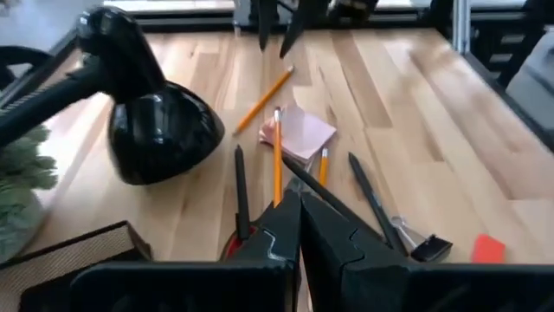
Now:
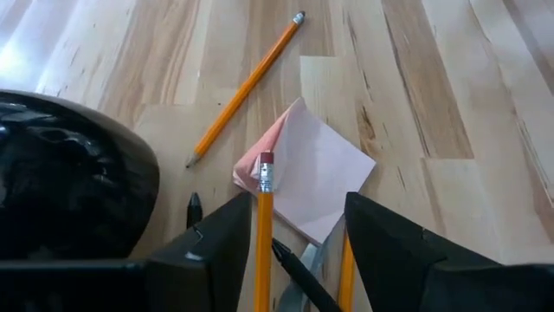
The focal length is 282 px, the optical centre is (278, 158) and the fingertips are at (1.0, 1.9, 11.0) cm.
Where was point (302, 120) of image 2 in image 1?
[294, 110]
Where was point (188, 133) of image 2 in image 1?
[232, 121]
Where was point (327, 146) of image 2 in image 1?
[309, 122]
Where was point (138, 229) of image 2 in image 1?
[210, 150]
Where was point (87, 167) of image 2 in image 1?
[198, 116]
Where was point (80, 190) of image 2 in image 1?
[195, 126]
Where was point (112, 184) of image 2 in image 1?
[207, 128]
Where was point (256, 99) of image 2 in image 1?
[269, 106]
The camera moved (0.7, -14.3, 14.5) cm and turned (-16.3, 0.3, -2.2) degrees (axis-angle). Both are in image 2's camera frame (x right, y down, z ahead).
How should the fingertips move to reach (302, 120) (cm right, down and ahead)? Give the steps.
In image 1: (294, 110)
Lens distortion: small
Corrected for the turn = (294, 110) rotated by (16.3, -0.3, 2.2) degrees = (298, 21)
Parallax in y = 21 - 120 = -99 px
Pixels from centre = 21 - 158 = -137 px
Depth = (focal length · move down - pixels from centre · move ahead) / parallax = (282 · (-14.3) - (-137) · 14.5) / (-99) = (-4032.6 - (-1986.5)) / (-99) = -2046.1 / (-99) = 20.7 cm
Right of the camera = (x - centre x) · depth / focal length = (302 - 278) · 20.7 / 282 = 1.8 cm
Down from the camera = (y - centre y) · depth / focal length = (120 - 158) · 20.7 / 282 = -2.8 cm
From the fingertips = (right, down, depth) - fingertips = (1.8, -2.8, 20.7) - (1.0, 1.9, 11.0) = (0.8, -4.7, 9.7) cm
Between the fingers? no
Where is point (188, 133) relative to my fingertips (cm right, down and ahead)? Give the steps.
In image 1: (232, 121)
Lens distortion: small
Corrected for the turn = (232, 121) rotated by (16.3, -0.3, 2.2) degrees = (230, 32)
Parallax in y = 32 - 133 = -101 px
Pixels from centre = 32 - 158 = -126 px
Depth = (focal length · move down - pixels from centre · move ahead) / parallax = (282 · (-14.3) - (-126) · 14.5) / (-101) = (-4032.6 - (-1827)) / (-101) = -2205.6 / (-101) = 21.8 cm
Right of the camera = (x - centre x) · depth / focal length = (188 - 278) · 21.8 / 282 = -7.0 cm
Down from the camera = (y - centre y) · depth / focal length = (133 - 158) · 21.8 / 282 = -1.9 cm
From the fingertips = (right, down, depth) - fingertips = (-7.0, -1.9, 21.8) - (1.0, 1.9, 11.0) = (-8.0, -3.8, 10.8) cm
Between the fingers? no
